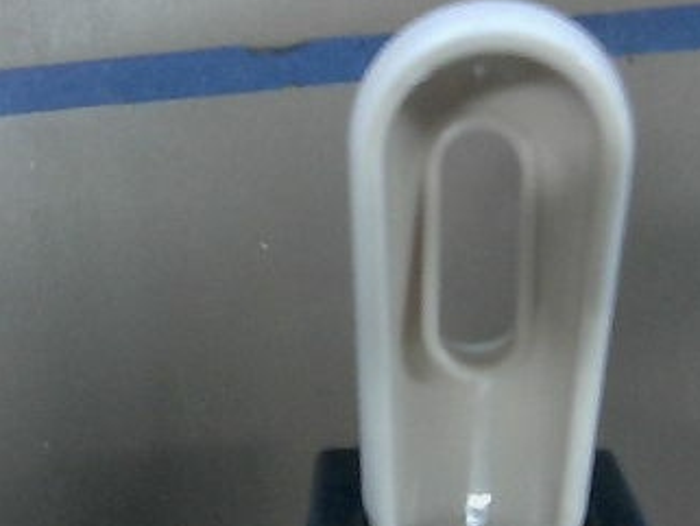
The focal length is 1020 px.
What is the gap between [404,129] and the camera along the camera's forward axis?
0.132 metres

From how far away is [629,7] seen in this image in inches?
8.60

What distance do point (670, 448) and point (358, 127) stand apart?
0.141m

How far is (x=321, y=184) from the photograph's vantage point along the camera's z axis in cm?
22.7

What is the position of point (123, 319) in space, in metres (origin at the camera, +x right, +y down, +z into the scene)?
(-0.051, 0.013, 0.233)

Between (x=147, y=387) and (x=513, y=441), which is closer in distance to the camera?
(x=513, y=441)

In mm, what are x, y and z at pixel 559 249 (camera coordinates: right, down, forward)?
(31, -2, 149)

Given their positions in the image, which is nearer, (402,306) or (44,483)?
(402,306)

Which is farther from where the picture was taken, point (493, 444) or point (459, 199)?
point (459, 199)

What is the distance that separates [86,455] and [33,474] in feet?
0.043

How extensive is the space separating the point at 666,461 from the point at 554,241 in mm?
107

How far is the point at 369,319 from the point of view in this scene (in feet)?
0.450

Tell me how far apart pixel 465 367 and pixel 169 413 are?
10.3 cm

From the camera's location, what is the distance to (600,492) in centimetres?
13.7

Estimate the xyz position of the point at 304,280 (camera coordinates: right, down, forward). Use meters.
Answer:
(-0.010, 0.004, 0.230)

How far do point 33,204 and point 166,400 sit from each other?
0.053m

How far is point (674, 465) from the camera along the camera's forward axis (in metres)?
0.234

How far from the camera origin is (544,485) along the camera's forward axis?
15.2 cm

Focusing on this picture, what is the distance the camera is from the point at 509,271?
225 mm

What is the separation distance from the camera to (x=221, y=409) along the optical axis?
23.5 cm

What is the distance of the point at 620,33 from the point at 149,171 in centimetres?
10.7
